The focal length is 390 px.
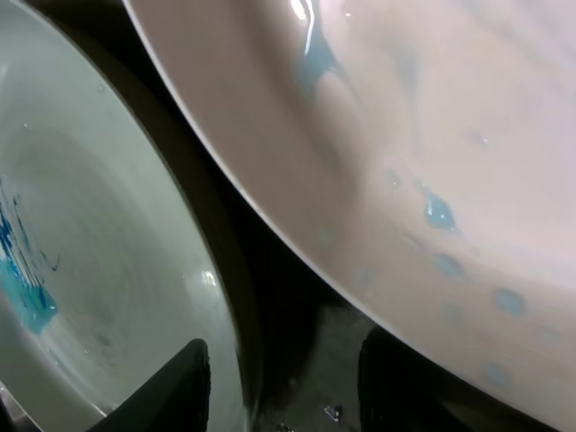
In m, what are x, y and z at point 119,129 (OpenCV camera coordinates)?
(-0.046, -0.024, 0.105)

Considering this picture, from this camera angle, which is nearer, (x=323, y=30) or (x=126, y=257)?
(x=323, y=30)

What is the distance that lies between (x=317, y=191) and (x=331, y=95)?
17 mm

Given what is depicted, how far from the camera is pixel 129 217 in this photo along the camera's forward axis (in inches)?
4.66

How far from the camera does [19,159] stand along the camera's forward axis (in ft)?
0.467

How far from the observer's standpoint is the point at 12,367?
0.616ft

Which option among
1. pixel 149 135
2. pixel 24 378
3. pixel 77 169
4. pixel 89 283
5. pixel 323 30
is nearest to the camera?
pixel 323 30

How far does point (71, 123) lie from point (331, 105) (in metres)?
0.089

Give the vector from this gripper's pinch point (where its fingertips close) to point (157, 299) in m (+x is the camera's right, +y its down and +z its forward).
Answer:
(-0.041, -0.007, 0.032)

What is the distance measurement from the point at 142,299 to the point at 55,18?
0.088 meters

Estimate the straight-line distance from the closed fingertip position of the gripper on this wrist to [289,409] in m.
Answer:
0.034

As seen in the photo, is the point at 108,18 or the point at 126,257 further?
the point at 126,257

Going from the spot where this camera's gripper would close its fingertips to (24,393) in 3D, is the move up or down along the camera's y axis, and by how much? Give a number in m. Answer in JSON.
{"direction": "down", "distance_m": 0.051}

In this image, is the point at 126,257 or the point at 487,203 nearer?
the point at 487,203

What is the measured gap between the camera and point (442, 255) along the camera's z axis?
6.8 cm

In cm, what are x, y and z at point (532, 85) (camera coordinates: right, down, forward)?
(3.5, -1.9, 5.6)

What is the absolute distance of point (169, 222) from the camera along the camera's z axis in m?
0.108

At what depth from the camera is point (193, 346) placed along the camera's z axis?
0.283ft

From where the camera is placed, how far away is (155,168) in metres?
0.103

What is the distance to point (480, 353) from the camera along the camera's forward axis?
62mm

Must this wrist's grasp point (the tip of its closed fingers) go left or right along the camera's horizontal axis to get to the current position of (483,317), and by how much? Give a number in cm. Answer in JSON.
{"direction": "right", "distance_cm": 3.3}

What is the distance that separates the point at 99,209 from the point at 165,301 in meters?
0.037

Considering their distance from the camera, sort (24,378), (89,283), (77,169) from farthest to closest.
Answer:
1. (24,378)
2. (89,283)
3. (77,169)

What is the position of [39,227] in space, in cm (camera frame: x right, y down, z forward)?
(-9.9, 0.5, 15.2)

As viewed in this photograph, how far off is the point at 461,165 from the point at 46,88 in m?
0.120

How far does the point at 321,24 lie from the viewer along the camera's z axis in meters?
0.063

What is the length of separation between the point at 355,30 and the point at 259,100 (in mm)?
19
